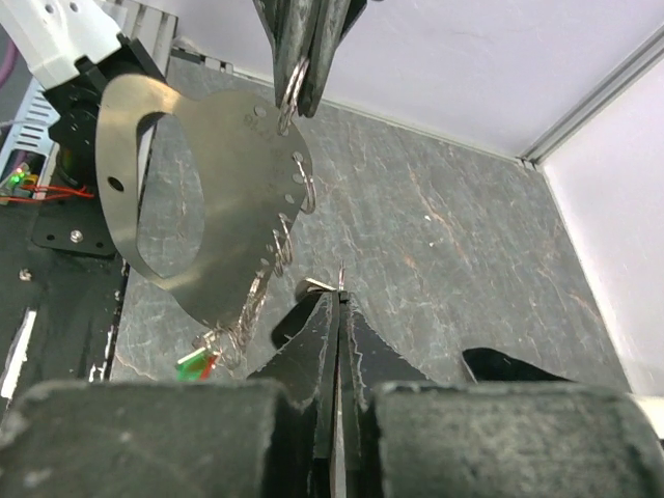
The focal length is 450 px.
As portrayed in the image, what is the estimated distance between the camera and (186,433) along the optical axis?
0.102ft

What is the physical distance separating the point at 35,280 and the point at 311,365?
0.394m

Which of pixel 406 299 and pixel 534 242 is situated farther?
pixel 534 242

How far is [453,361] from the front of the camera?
1.770 ft

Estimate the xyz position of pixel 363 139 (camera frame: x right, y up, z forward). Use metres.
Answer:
(0.049, 0.168, 0.689)

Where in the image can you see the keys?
(195, 364)

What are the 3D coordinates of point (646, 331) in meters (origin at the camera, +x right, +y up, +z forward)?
(0.492, -0.129, 0.681)

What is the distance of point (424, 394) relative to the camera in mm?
33

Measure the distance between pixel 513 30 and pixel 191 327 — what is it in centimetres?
65.1

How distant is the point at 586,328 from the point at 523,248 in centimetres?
15.5

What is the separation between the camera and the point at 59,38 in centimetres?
33.0

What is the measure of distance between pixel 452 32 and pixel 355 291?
453 mm

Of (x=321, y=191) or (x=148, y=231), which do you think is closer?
(x=148, y=231)

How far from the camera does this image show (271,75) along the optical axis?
2.353ft

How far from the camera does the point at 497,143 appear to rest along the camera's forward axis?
895 mm

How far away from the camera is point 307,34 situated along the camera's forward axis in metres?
0.127

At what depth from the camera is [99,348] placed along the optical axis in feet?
1.269

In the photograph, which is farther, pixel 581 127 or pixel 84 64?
pixel 581 127
